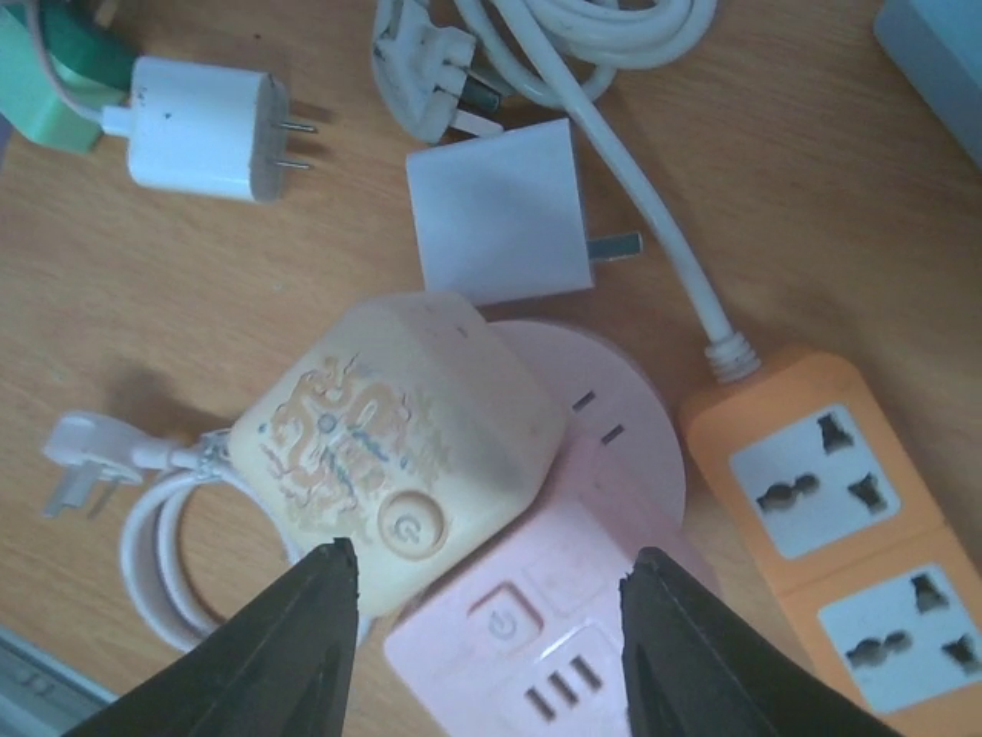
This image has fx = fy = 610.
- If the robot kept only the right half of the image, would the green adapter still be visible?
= no
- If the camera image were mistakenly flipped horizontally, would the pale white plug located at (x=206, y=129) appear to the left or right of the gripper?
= right
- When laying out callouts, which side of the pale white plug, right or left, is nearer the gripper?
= right
